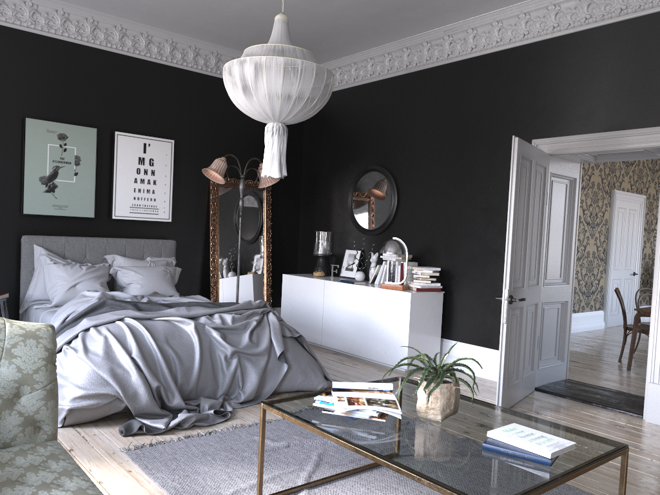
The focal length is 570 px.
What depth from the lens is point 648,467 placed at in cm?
388

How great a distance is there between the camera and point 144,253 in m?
7.08

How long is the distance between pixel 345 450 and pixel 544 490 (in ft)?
6.26

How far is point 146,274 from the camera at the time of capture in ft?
21.5

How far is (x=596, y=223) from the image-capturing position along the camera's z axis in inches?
397

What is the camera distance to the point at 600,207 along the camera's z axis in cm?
1014

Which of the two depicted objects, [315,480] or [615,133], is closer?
[315,480]

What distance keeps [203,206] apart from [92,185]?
1481 millimetres

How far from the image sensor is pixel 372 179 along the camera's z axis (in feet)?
24.7

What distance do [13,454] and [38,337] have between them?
0.56 meters

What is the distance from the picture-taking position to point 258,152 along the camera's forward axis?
8.24 meters

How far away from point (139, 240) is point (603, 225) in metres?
7.95

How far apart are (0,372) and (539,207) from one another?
4683 mm

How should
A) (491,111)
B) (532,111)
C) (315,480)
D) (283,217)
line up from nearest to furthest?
(315,480)
(532,111)
(491,111)
(283,217)

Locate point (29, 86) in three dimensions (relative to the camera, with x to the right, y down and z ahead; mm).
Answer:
(-3313, -1898, 6296)

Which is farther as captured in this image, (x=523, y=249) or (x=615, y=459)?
(x=523, y=249)

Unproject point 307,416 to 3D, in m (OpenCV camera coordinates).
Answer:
(-0.11, 0.78, 2.83)

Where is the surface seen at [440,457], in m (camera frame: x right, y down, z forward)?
(0.46, 0.83, 2.39)

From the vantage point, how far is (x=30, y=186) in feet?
20.7

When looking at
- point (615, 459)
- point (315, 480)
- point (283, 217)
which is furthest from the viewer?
point (283, 217)

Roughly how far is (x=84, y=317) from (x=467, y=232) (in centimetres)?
403

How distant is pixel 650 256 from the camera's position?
11.7 meters

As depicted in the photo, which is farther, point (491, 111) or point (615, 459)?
point (491, 111)
